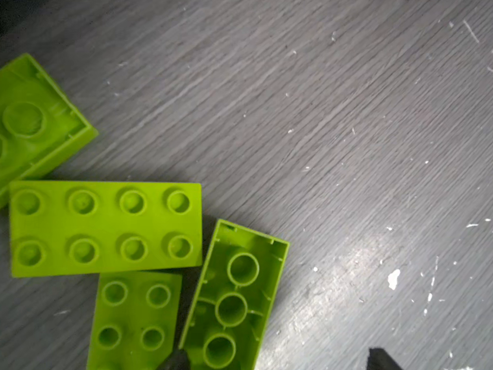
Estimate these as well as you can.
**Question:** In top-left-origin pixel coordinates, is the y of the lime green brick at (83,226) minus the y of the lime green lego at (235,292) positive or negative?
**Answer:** Negative

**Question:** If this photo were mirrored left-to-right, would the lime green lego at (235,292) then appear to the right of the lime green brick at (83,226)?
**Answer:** No

